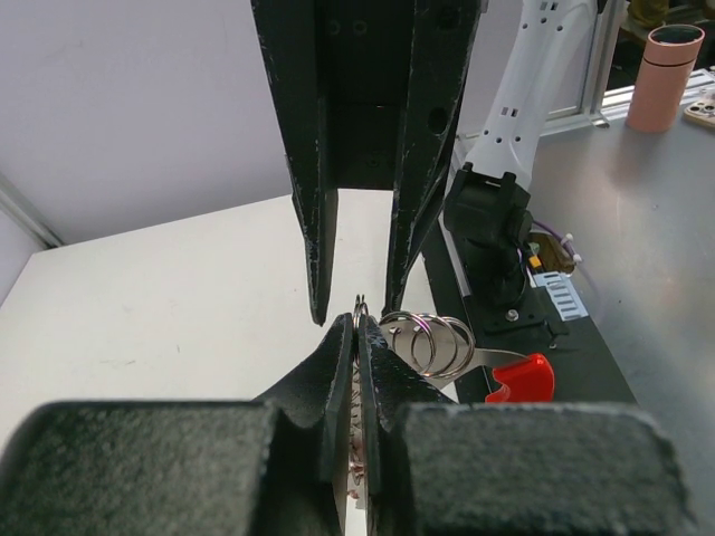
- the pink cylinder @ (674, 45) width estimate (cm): 6.5
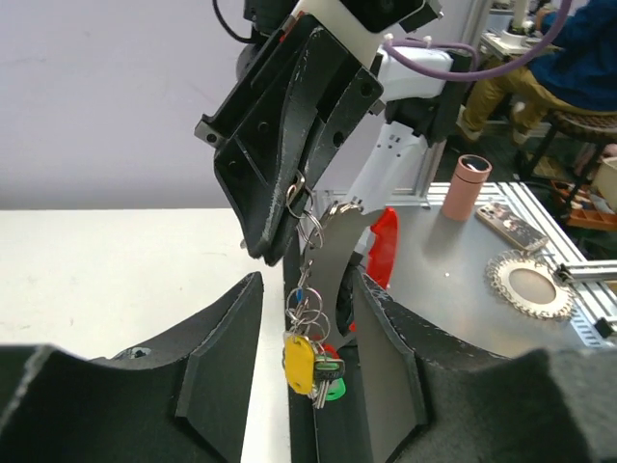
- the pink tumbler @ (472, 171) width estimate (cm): 6.2
